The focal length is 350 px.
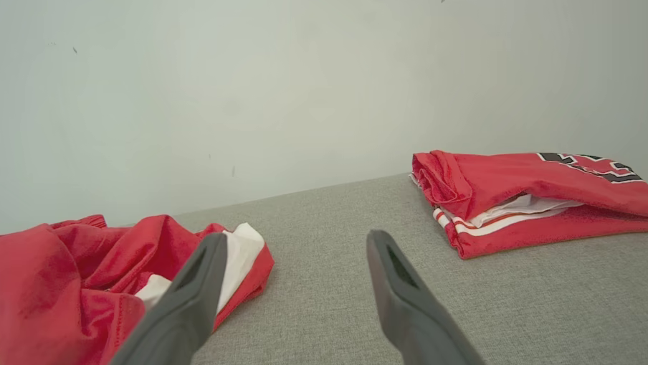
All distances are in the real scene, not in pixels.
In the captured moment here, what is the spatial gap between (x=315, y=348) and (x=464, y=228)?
162 mm

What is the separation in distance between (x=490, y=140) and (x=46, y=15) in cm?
74.4

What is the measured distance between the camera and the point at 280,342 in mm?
230

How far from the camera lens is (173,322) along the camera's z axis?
2.81 inches

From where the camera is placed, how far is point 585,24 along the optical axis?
22.77 inches

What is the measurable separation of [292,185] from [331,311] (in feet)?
1.344

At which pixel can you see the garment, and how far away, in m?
[59,299], 0.180 m

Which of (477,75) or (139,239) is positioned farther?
(477,75)

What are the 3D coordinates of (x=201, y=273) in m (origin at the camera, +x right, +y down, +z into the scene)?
(-0.032, 0.023, 0.087)

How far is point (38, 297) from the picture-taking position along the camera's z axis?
173 mm

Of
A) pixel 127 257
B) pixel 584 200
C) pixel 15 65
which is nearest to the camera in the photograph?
pixel 127 257

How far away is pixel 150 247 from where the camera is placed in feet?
0.791

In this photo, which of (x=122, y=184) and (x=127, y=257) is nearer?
(x=127, y=257)

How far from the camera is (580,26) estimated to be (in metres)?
0.578

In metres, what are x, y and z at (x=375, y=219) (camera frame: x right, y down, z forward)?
(0.052, 0.038, 0.361)

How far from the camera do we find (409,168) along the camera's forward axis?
642mm

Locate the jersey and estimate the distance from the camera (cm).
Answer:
[538, 194], 30.2 cm

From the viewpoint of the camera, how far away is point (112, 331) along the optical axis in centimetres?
17.9

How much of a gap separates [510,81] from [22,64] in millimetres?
792
